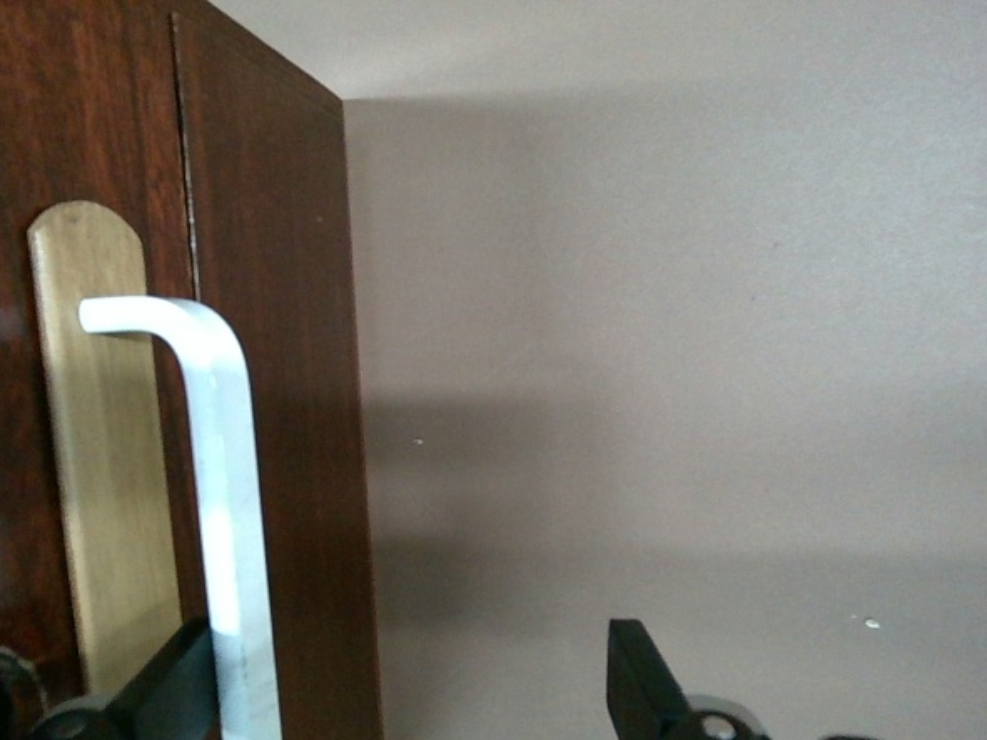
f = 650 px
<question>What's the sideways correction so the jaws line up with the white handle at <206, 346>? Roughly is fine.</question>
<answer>left 4 cm</answer>
